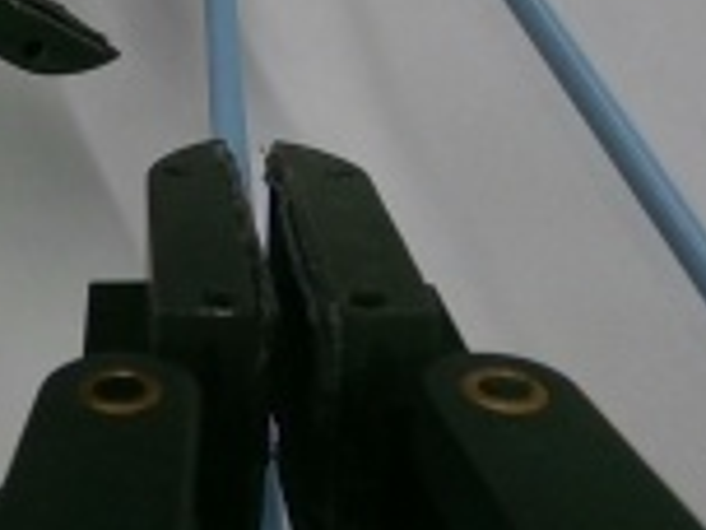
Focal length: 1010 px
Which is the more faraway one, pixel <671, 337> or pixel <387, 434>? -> pixel <671, 337>
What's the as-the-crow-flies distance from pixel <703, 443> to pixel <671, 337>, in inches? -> 0.6
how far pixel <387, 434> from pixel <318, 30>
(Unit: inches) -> 4.6
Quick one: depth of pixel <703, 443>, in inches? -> 6.3
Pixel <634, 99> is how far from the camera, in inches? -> 7.0
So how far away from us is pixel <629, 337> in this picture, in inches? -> 6.5
